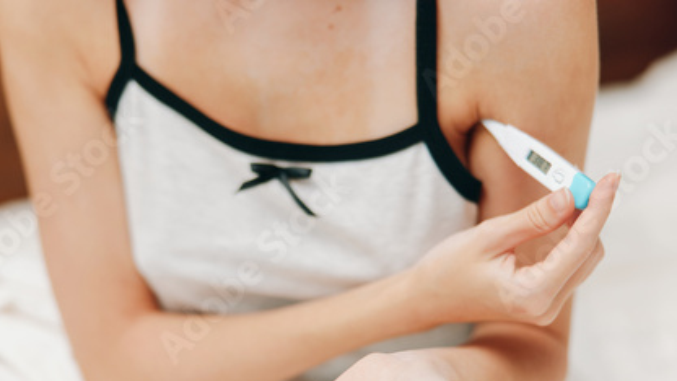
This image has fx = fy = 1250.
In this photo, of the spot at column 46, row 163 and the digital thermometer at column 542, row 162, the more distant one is the spot at column 46, row 163.
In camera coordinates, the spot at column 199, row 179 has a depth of 901 mm.
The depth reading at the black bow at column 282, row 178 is 867 mm.
